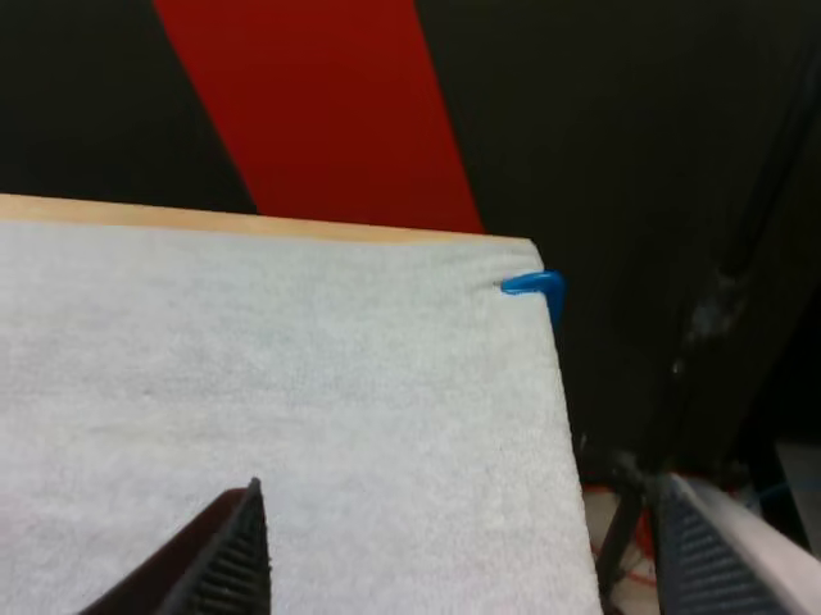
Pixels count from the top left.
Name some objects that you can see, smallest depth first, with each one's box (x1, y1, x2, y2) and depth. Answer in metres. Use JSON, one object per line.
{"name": "white cloth", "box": [0, 222, 599, 614], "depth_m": 0.527}
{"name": "blue plastic clip", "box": [500, 270, 566, 328], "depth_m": 0.642}

